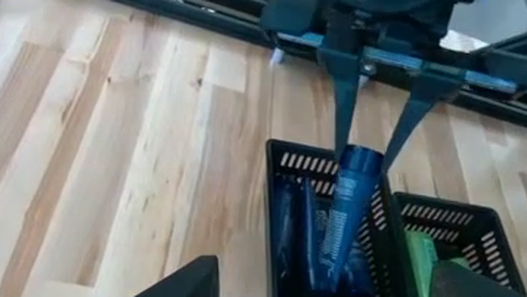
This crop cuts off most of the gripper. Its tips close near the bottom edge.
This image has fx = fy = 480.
To line the gripper up with the dark blue tube at x=360, y=161, it needs to move 1.7in right.
The approach depth from the fingertips to the dark blue tube at x=360, y=161 is about 9.1in.
